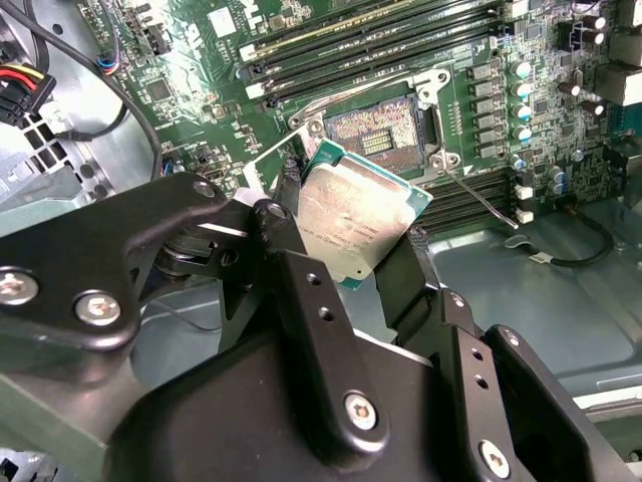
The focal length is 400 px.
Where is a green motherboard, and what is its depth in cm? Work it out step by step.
Pixel: (471, 89)
Endpoints: (147, 115), (610, 115)
Span in pixels = 610 - 147 = 463 px
True span: about 29.8 cm
Depth = focal length * true span / span in pixels = 400 * 29.8 / 463 = 25.7 cm
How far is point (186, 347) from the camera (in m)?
0.296
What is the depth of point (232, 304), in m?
0.114
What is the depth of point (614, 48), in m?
0.226
